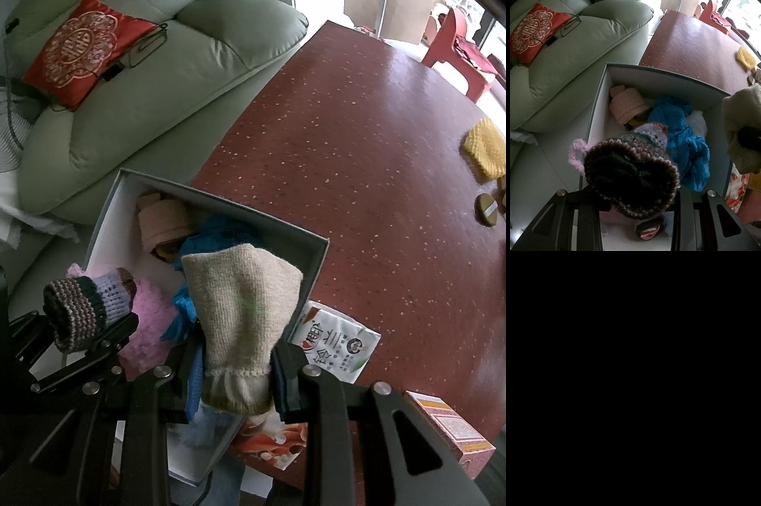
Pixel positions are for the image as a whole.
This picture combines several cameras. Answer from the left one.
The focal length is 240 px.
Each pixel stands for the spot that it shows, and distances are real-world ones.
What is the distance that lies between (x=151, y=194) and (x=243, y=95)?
0.484 metres

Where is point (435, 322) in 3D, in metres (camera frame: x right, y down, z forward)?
(0.232, 0.083, 0.227)

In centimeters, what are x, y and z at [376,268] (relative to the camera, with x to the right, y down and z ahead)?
(14.2, 1.6, 24.7)

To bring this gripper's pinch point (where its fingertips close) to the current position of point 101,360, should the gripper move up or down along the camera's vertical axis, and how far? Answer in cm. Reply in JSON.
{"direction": "down", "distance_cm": 2.4}

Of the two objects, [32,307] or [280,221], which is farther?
[32,307]

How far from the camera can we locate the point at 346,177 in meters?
0.264

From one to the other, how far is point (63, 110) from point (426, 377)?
110.5cm

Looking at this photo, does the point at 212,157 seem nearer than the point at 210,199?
No

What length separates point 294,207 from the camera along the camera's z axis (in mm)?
269

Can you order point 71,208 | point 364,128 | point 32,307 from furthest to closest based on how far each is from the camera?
1. point 32,307
2. point 71,208
3. point 364,128

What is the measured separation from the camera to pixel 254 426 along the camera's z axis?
16.2 cm

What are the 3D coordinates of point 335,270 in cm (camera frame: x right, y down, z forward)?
(9.2, 1.8, 25.5)

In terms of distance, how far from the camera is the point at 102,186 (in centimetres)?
57.2

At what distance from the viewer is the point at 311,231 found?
0.867 feet

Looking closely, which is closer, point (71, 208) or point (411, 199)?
point (411, 199)

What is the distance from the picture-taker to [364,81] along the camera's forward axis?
0.273 meters

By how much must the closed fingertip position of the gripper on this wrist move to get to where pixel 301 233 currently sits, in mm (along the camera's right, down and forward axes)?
(44, -57, 46)

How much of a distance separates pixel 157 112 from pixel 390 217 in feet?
1.745

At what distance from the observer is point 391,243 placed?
9.76 inches

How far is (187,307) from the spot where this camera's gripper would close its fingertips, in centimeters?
6.1

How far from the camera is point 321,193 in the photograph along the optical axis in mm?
267

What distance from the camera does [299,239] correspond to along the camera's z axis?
191 mm

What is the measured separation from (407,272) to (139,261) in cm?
32.8

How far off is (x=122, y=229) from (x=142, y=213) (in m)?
0.028

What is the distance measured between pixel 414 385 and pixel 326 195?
267mm

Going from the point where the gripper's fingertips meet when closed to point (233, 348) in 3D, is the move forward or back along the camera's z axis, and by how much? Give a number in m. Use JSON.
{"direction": "back", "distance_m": 0.035}

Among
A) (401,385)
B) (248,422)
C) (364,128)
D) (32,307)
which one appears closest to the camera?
(248,422)
